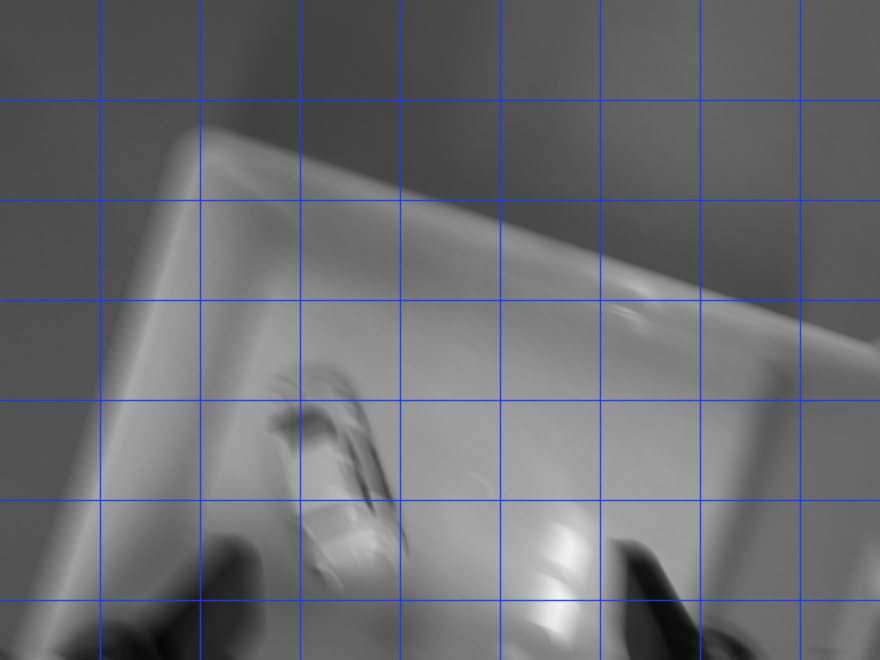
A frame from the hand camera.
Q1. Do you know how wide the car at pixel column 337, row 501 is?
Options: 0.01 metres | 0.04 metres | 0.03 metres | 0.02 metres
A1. 0.04 metres

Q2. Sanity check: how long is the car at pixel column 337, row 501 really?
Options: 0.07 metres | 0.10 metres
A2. 0.10 metres

